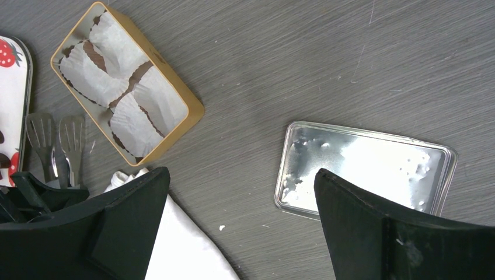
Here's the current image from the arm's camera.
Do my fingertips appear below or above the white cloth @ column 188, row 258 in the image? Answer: above
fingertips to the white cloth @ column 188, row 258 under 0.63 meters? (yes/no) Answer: yes
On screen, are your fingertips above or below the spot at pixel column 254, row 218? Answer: above
